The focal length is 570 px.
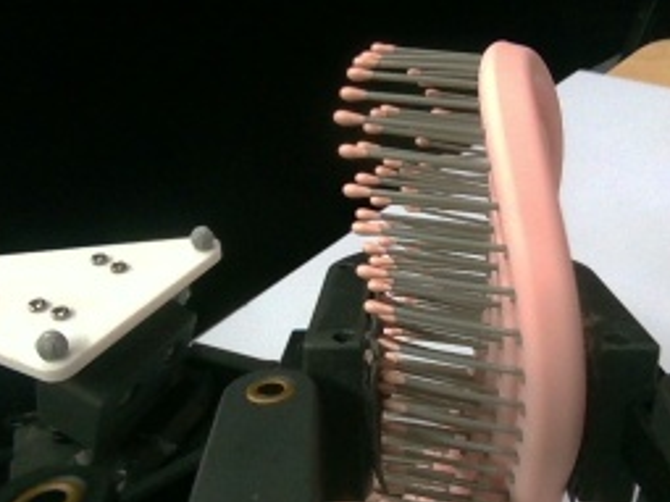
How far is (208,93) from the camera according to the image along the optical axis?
102.5 centimetres

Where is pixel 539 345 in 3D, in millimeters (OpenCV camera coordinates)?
(26, 12, 69)

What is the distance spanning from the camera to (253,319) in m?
0.469

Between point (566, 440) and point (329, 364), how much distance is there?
0.032m

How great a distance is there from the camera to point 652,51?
20.50 inches

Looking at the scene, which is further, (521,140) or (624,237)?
(624,237)

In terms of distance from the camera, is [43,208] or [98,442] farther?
[43,208]

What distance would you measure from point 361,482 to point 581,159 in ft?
1.313

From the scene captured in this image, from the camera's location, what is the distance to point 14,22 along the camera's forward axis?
88.5cm

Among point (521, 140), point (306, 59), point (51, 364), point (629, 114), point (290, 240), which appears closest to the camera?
point (521, 140)

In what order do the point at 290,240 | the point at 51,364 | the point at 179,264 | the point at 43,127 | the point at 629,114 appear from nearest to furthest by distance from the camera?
the point at 51,364
the point at 179,264
the point at 629,114
the point at 43,127
the point at 290,240

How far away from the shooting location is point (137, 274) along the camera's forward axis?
6.32 inches

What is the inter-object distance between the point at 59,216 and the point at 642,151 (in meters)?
0.905

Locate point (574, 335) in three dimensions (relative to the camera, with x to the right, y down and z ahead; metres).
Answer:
(0.030, 0.011, 0.068)

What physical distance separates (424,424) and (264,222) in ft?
3.566

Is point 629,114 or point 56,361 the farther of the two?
point 629,114

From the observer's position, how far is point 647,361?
71 millimetres

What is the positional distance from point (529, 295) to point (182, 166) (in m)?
1.034

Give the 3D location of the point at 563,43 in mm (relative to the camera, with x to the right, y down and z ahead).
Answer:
(537, -487, 1298)

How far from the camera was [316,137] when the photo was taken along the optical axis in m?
1.140

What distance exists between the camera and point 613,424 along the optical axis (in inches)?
2.89

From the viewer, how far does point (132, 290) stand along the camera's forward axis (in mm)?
156

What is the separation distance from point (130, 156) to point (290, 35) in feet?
1.147
